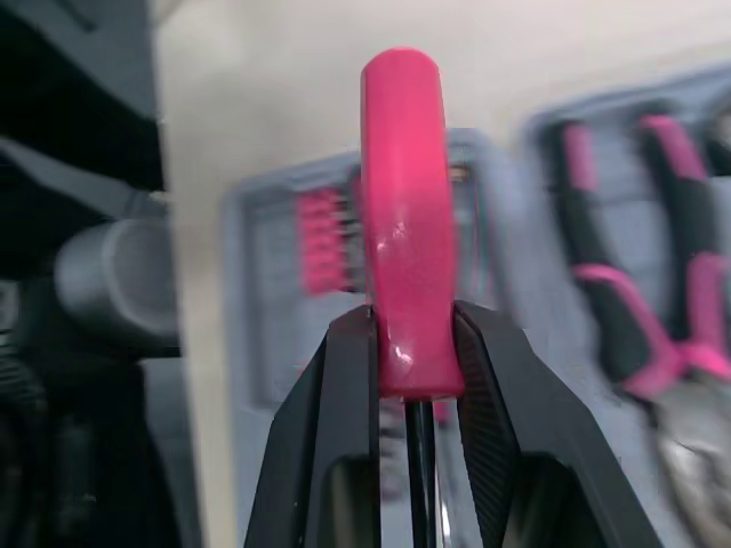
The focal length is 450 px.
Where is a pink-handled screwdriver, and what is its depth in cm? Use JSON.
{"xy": [402, 206], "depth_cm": 9.7}
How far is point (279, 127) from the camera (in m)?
0.23
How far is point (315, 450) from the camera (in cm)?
6.0
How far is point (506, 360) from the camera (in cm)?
7.0
